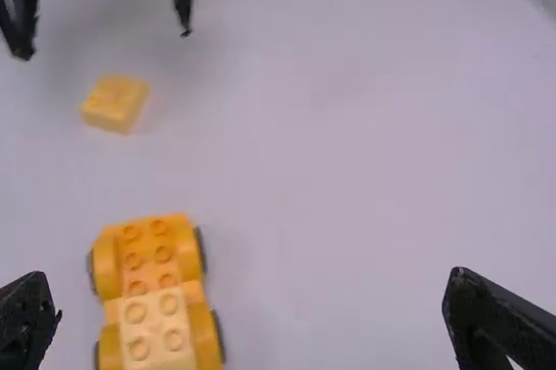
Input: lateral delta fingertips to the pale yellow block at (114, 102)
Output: Approximately 9.3 centimetres to the left.
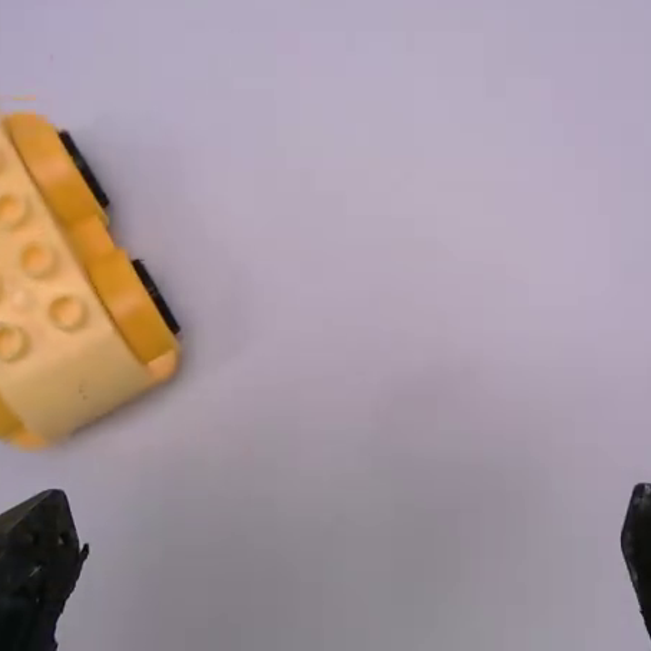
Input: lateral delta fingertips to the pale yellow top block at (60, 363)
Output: Approximately 7.6 centimetres to the left.
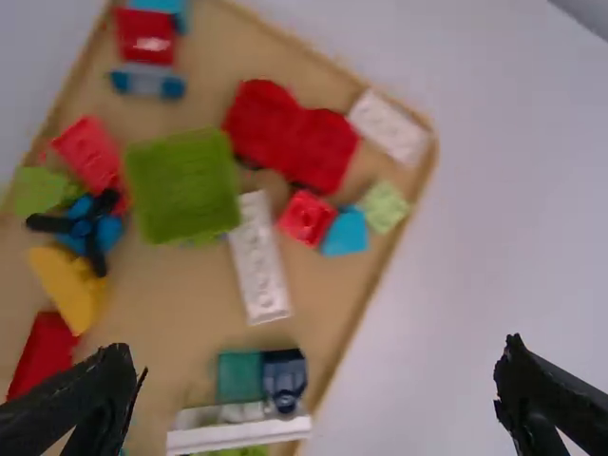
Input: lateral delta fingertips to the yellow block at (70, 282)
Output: Approximately 15.8 centimetres to the left.
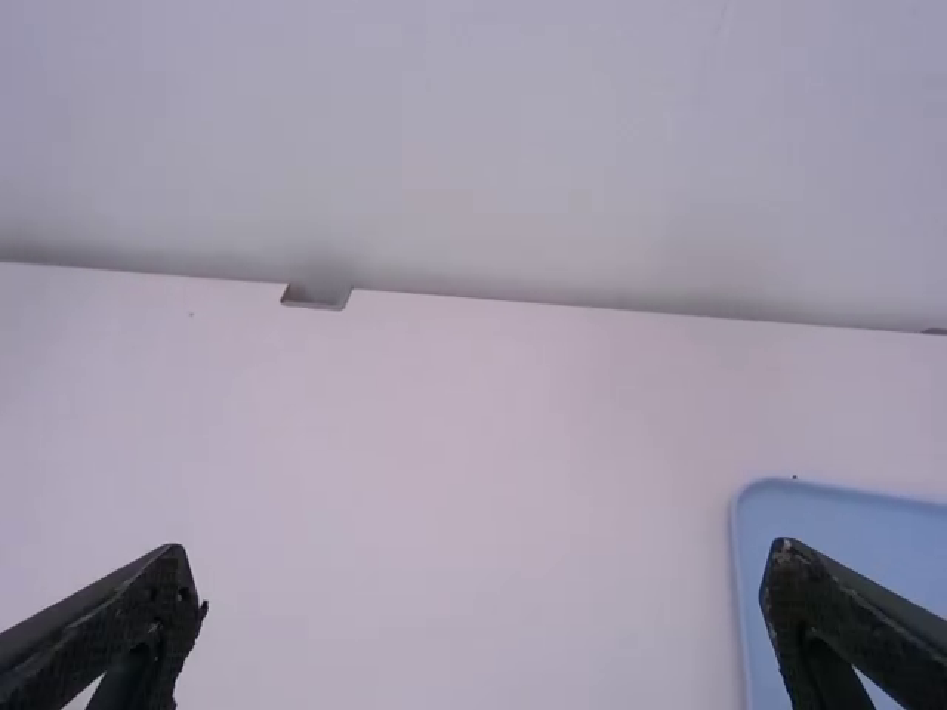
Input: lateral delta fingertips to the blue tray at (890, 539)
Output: Approximately 27.2 centimetres to the right.
